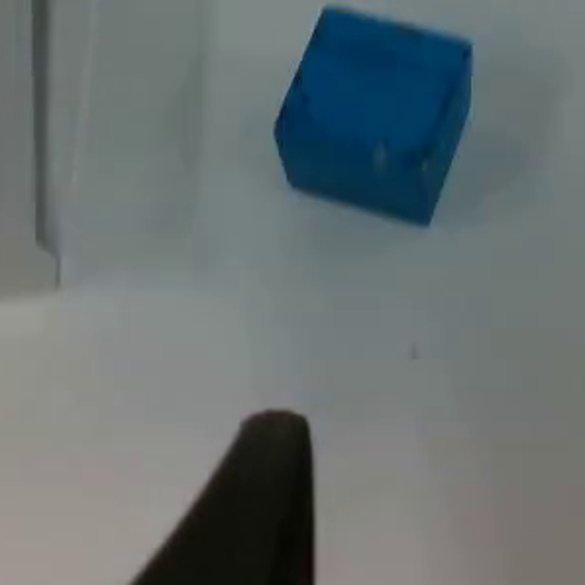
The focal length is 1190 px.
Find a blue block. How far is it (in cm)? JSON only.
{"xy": [375, 112], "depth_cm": 36.3}
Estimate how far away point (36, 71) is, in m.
0.438
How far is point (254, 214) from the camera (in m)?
0.406
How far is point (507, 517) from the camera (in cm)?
35.6
